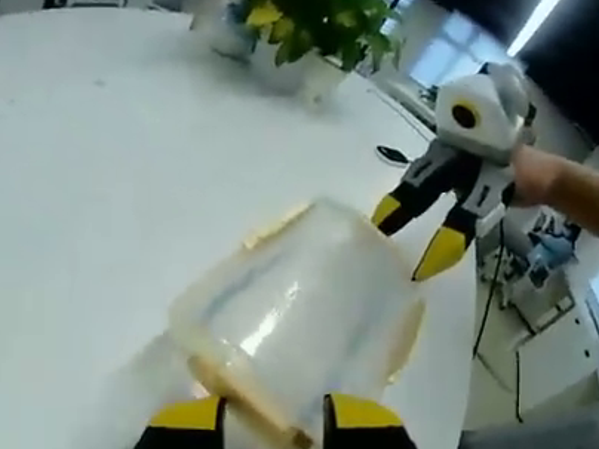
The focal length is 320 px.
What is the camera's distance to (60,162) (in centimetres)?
21.7

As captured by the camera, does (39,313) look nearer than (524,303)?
Yes

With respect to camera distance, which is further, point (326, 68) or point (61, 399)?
point (326, 68)

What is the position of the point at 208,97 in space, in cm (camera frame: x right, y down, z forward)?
(-13.7, -20.0, 44.4)

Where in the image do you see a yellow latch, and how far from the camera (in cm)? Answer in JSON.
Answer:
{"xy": [240, 399], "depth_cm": 10.9}

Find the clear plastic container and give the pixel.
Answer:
(297, 307)

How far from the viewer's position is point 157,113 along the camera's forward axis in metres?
0.35

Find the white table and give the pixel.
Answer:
[0, 225]

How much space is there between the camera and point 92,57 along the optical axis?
0.38 m

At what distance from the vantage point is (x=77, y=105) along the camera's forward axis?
0.917 ft

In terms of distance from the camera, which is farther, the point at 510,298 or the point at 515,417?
the point at 510,298

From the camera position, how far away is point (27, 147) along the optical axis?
0.20m

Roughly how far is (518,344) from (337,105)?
10.042 feet

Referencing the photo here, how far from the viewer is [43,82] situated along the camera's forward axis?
0.28 meters

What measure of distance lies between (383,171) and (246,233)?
39.8 centimetres

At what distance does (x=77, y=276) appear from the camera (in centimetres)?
16.6

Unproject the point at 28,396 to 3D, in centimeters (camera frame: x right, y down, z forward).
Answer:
(-14.4, 8.9, 10.0)

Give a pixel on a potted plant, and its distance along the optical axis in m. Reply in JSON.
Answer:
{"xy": [304, 11], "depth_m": 0.465}

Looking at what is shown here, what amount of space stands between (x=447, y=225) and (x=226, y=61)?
0.61 meters

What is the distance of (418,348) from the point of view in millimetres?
294

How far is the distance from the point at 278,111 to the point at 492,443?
0.58 metres
